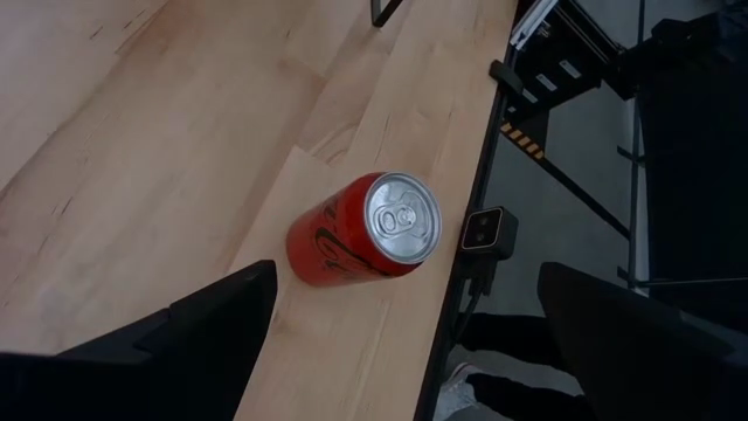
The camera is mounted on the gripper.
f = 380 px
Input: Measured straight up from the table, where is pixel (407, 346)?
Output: 0 millimetres
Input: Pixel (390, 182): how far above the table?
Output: 123 millimetres
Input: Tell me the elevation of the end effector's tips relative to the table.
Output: 207 millimetres
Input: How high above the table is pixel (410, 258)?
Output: 124 millimetres
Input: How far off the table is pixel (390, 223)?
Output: 123 millimetres
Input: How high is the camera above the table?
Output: 298 millimetres
